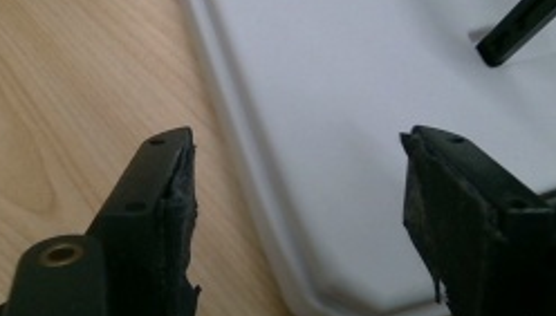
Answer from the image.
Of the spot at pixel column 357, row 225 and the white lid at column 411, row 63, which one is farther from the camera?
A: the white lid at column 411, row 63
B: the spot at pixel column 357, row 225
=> A
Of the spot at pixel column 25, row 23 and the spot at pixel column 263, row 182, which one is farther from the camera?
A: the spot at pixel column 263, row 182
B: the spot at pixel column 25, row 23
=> B
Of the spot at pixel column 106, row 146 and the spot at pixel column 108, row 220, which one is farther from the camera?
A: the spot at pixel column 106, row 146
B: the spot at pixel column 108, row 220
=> A
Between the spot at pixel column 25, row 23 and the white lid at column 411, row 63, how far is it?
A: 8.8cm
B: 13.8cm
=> B
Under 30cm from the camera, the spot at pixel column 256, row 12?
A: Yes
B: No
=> A
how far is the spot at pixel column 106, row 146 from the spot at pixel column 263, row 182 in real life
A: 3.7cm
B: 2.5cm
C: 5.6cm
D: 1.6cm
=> C
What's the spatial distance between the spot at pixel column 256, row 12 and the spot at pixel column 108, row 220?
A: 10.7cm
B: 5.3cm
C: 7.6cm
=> A
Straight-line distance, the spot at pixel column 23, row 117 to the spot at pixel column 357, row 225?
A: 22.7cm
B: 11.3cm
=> B
